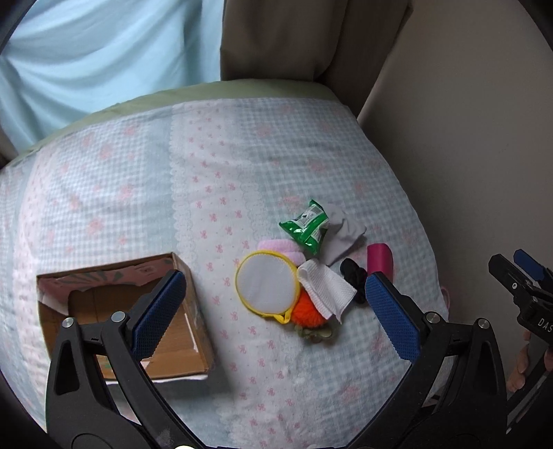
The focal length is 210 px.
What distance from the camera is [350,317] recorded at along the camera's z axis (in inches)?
13.45

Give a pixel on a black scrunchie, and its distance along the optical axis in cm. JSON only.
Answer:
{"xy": [354, 273], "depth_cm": 35.3}

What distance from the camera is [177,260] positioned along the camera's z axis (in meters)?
0.26

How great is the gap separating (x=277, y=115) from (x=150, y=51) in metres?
0.61

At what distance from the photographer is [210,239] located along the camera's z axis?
14.79 inches

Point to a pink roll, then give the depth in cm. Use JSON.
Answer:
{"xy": [277, 249], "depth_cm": 34.3}

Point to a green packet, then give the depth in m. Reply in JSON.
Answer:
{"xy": [306, 227], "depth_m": 0.355}

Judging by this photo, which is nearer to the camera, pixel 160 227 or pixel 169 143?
pixel 160 227

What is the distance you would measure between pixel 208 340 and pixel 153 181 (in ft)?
1.11

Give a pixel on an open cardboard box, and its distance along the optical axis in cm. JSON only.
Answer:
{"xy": [103, 300], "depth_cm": 27.4}

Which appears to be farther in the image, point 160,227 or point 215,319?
point 160,227

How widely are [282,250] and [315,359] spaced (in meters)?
0.21

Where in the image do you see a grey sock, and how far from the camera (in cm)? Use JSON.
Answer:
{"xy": [342, 231], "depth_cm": 40.1}

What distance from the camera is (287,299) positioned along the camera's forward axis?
1.004 ft

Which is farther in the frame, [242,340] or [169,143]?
[169,143]

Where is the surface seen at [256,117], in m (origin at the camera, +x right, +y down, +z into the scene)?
(-0.053, -0.246, 0.521)

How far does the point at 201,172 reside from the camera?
42.8cm

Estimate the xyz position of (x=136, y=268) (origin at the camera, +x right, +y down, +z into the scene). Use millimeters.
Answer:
(-205, 84, 256)

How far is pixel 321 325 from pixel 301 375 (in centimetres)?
10.9

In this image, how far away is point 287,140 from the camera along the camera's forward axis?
1.646 feet

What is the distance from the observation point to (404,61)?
1.589ft

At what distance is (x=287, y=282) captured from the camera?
307 millimetres

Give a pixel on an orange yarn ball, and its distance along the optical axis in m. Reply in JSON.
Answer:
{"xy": [306, 313], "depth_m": 0.290}
